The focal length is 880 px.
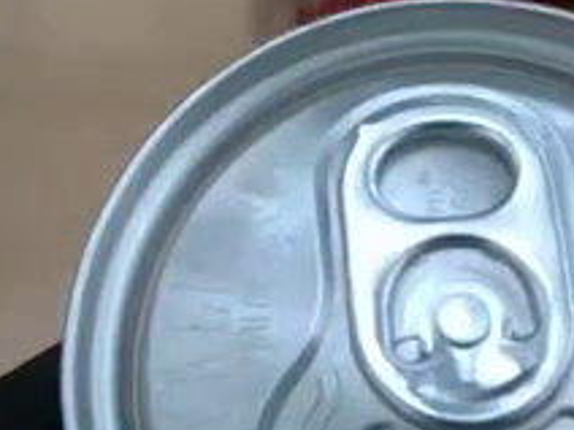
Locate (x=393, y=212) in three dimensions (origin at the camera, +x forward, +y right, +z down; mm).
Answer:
(71, 9, 0)

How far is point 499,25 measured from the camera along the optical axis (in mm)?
78

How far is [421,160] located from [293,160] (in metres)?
0.011

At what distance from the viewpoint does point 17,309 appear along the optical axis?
0.216 m

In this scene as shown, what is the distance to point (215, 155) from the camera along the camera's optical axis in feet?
0.252

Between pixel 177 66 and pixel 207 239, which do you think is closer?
pixel 207 239

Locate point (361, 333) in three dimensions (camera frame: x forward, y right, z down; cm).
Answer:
(6.7, 0.6, 0.9)

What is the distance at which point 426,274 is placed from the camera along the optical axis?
69 millimetres

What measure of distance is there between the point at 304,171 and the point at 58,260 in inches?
6.25

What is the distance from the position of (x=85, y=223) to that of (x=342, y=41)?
0.524 feet

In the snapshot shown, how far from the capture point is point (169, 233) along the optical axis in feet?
0.247

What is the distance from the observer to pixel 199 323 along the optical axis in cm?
7.2

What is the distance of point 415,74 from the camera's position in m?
0.078

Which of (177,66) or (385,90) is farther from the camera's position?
(177,66)

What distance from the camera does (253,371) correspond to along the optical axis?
70 mm

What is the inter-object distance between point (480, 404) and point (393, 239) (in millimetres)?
14

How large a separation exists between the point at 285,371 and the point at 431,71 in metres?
0.030

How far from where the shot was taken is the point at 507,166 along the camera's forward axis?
73 millimetres

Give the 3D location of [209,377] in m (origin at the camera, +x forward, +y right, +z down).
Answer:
(0.070, -0.006, 0.013)
